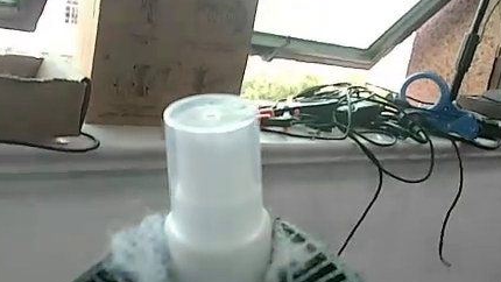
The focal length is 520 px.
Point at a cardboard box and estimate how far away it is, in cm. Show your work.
Location: (168, 13)
Edge pixels: (80, 24), (248, 49)
Apparent size = √((248 − 80)² + (49 − 24)²) = 170 px
Physical size ≈ 21.5 cm
Depth = focal length × physical size ÷ apparent size = 520 × 21.5 ÷ 170 = 65.8 cm
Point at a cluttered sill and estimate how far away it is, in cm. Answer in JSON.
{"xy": [129, 149], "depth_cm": 53.5}
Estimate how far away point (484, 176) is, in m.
0.954
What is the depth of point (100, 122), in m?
0.602
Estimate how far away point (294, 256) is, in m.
0.114
